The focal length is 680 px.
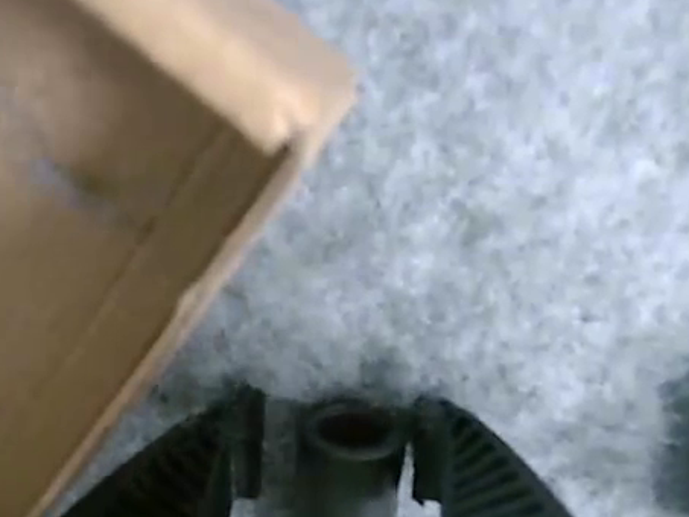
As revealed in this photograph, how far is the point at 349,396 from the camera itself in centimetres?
11.4

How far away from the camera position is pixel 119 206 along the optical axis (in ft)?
0.333

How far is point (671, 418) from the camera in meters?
0.114

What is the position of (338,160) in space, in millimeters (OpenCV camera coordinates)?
(-1, -14, 101)

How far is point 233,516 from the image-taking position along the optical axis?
0.122m

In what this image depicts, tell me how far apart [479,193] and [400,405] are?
0.038 m

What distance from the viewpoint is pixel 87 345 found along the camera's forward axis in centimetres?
10.9

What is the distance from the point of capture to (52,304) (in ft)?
0.352

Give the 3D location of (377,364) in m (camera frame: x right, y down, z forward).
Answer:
(0.005, 0.017, 0.112)

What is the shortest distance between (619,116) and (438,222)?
29 mm

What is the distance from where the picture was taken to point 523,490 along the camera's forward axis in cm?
9.5

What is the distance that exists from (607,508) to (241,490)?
64 millimetres

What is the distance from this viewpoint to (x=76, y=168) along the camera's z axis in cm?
10.0

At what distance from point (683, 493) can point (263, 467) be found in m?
0.072

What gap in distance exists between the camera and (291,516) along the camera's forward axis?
0.400ft

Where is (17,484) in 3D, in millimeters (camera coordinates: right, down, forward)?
(-58, 40, 119)

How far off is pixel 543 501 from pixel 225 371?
52 millimetres
